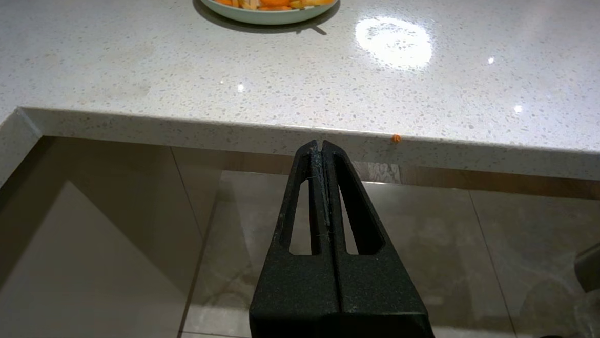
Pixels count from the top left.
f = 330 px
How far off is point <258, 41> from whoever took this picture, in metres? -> about 0.375 m
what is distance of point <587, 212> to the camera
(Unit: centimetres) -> about 133.7 cm
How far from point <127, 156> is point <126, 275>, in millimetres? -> about 208 mm
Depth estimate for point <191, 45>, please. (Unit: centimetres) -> about 36.3 cm
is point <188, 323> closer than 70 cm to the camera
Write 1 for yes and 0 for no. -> 0
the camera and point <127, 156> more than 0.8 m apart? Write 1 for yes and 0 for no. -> 0
